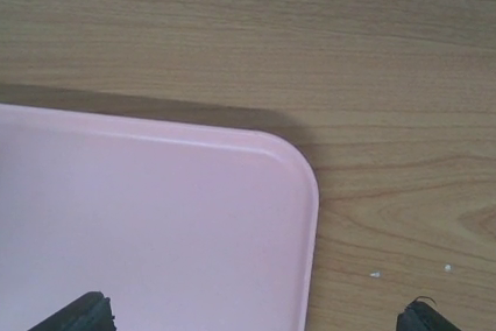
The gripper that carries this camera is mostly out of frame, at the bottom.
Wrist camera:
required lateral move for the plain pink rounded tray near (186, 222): Left.
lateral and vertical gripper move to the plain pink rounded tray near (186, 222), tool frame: Left 0.038 meters, down 0.060 meters.
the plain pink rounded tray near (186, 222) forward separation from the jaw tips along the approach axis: 0.131 meters.
